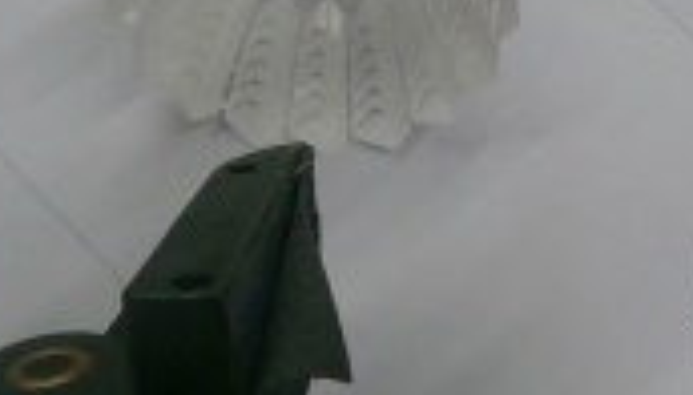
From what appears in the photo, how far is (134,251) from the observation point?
0.157 m

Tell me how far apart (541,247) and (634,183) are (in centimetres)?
2.4

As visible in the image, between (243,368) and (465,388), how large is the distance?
0.247 ft

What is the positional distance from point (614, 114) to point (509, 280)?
1.67 inches

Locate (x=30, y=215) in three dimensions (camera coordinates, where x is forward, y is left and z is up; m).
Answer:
(0.159, 0.053, -0.004)

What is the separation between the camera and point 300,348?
0.097m

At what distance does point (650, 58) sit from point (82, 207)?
4.50 inches

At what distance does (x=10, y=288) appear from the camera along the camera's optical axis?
0.505ft

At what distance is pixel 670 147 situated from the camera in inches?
6.71

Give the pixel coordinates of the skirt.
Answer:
(312,10)

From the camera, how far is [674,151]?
170mm

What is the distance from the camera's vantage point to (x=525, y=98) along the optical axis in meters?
0.173

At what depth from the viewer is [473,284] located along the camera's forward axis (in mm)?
157

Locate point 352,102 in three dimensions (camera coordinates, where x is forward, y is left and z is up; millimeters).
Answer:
(169, -2, 18)

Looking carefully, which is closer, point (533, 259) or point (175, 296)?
point (175, 296)

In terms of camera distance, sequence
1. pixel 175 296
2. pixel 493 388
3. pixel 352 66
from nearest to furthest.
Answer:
pixel 175 296
pixel 493 388
pixel 352 66

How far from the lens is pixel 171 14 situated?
0.159m

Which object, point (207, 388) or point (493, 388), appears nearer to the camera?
point (207, 388)
